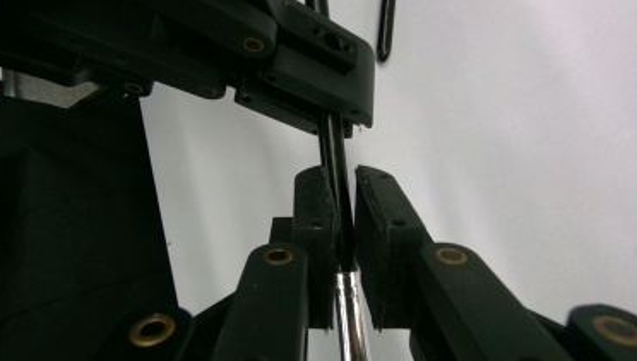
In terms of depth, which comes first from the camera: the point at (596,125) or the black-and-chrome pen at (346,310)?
The black-and-chrome pen at (346,310)
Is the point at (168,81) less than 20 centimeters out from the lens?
Yes
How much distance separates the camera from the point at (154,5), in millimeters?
72 millimeters
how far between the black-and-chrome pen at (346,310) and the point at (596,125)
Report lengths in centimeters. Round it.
14 centimeters
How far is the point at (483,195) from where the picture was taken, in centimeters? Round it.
16 centimeters
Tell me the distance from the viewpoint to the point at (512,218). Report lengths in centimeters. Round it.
16 centimeters
